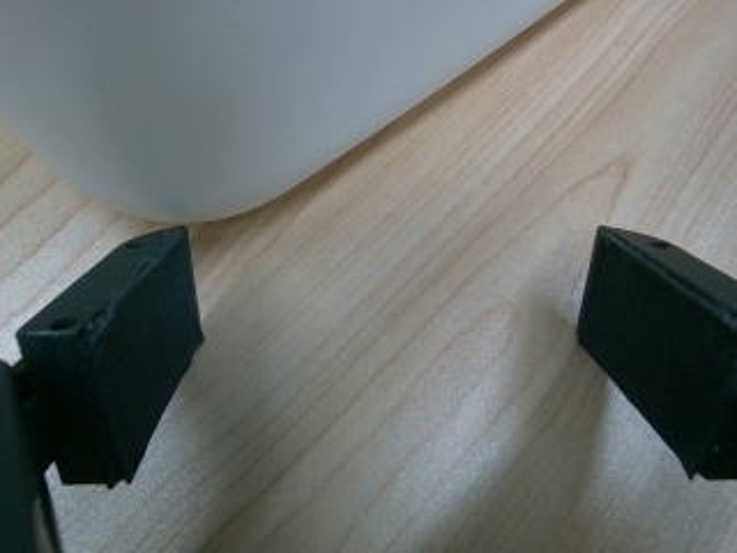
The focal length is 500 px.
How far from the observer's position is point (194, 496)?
90 mm

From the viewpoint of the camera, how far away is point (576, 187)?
0.118 metres

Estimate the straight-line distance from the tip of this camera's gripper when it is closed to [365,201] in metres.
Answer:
0.015

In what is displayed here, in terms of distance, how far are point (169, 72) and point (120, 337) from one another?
0.119 feet

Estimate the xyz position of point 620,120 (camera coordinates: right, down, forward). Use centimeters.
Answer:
(6.3, -3.9, 12.6)

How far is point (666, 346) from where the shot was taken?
7.2 centimetres

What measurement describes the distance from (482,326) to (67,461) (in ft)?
0.248

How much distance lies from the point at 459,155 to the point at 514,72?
0.104 ft

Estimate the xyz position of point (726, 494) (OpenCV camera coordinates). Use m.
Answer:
(0.065, 0.040, 0.091)

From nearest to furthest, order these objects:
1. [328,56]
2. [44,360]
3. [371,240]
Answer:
[44,360] < [328,56] < [371,240]

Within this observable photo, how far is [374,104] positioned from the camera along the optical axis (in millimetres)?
100

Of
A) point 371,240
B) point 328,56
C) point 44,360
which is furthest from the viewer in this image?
point 371,240

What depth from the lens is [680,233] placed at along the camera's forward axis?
0.373 ft

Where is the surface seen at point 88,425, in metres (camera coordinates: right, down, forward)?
(-0.036, 0.019, 0.063)

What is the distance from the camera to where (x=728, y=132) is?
12.6 centimetres

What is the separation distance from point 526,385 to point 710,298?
1.62 inches

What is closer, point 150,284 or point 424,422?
point 150,284

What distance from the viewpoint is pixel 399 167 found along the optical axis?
0.119 m

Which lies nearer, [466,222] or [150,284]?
[150,284]

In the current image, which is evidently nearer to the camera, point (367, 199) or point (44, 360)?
point (44, 360)

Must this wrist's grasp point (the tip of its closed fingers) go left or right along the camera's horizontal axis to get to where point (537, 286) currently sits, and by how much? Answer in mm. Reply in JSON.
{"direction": "right", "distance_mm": 33}

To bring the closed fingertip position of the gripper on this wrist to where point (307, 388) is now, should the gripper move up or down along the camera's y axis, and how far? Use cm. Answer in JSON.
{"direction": "down", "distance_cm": 2.6}

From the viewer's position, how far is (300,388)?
3.85 inches

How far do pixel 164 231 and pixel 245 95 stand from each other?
29 millimetres

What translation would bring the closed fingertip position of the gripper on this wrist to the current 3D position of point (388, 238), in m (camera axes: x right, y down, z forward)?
(0.002, -0.004, 0.004)

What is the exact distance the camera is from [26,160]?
11.8 cm
